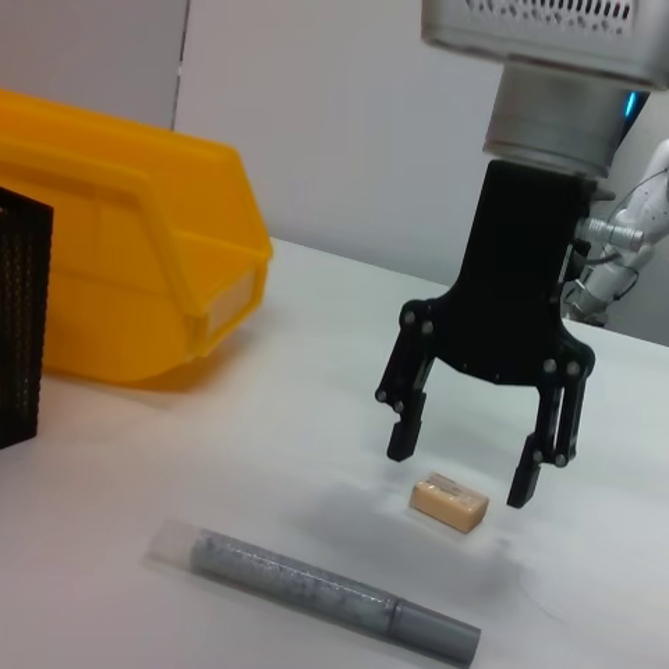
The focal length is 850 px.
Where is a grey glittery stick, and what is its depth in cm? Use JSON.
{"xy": [297, 584], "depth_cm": 32.0}
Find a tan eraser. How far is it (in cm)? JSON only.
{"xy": [455, 505], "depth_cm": 39.7}
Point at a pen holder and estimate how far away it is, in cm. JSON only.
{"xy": [3, 226], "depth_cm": 33.7}
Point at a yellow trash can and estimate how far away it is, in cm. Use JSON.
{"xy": [160, 251], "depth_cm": 42.2}
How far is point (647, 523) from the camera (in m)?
0.449
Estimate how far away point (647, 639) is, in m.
0.355
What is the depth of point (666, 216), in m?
1.843
